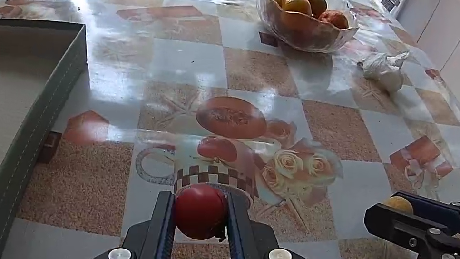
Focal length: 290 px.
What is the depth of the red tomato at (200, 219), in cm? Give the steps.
Actual size ≈ 2.3 cm
Opposite edges: (200, 183), (200, 240)
Size in the image = 240 - 183 = 57 px
Depth = focal length · actual size / size in the image = 290 · 2.3 / 57 = 11.7 cm
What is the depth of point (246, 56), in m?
0.275
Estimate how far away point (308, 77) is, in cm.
27.2
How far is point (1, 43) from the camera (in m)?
0.213
